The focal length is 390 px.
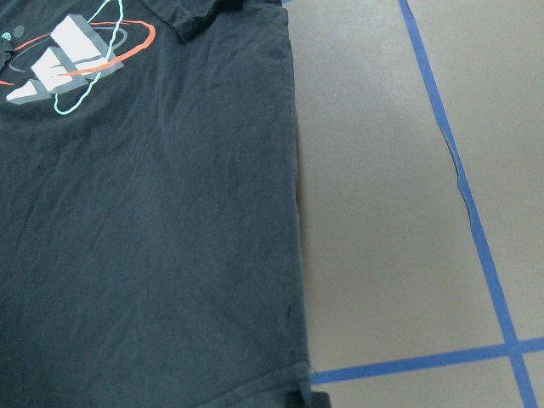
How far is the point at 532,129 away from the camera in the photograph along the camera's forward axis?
1.141 ft

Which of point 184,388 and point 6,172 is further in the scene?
point 6,172

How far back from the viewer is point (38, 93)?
49.8 centimetres

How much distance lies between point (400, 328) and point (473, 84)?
0.235m

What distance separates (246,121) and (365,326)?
0.770 feet

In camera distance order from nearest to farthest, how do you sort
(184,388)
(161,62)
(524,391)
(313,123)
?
(524,391) < (184,388) < (313,123) < (161,62)

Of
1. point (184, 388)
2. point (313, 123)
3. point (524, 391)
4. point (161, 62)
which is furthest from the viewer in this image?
point (161, 62)

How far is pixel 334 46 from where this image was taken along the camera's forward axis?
0.415 meters

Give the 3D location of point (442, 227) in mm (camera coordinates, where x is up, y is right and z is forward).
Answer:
(-22, 150, 347)

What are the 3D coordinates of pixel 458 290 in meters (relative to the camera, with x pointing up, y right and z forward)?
(-0.074, 0.157, 0.333)

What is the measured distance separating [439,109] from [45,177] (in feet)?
1.446

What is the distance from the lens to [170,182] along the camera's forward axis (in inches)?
16.62

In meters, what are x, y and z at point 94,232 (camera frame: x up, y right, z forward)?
(-0.033, -0.195, 0.430)

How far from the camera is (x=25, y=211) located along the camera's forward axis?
46.1cm

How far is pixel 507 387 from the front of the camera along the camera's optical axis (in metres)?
0.309

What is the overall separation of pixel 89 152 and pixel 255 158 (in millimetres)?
202

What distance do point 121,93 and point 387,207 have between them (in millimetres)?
330

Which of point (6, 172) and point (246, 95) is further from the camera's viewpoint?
point (6, 172)

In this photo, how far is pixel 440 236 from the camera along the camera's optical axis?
0.346 meters

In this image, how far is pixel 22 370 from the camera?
1.349 ft

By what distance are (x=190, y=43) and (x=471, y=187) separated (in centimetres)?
33.8

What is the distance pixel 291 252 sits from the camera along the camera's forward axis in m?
0.367

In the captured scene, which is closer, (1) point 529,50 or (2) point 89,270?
(1) point 529,50
